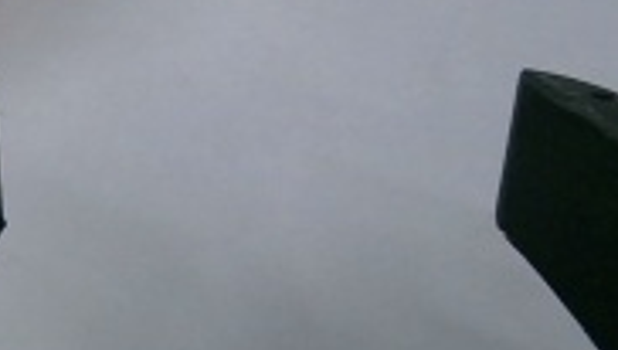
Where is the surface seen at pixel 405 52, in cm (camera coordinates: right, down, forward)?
(2.4, -3.2, 19.5)

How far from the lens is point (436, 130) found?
18.1 centimetres

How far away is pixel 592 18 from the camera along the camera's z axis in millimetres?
202

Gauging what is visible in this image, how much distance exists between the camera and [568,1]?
20.6cm

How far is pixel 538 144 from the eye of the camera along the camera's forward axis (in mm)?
98

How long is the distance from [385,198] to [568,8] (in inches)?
3.10

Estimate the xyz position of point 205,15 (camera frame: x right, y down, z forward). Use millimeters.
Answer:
(-29, -45, 203)

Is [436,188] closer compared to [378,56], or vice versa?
[436,188]

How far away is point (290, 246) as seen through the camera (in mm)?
163

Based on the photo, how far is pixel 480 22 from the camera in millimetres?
201

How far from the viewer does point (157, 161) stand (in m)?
0.175

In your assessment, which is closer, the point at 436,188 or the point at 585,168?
the point at 585,168

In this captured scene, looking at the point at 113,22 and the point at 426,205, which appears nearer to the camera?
the point at 426,205

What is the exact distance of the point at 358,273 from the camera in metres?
0.160

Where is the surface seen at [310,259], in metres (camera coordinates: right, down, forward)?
(0.000, 0.018, 0.161)

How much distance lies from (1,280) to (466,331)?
0.097 metres

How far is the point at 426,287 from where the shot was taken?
0.520 ft

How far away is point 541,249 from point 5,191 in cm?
12.3

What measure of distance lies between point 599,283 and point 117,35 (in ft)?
0.485

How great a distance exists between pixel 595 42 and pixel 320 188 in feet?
0.270

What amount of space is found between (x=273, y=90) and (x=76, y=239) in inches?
2.43

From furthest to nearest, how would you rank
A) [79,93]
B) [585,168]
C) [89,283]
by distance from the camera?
[79,93]
[89,283]
[585,168]

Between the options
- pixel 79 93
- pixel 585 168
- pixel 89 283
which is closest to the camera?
pixel 585 168
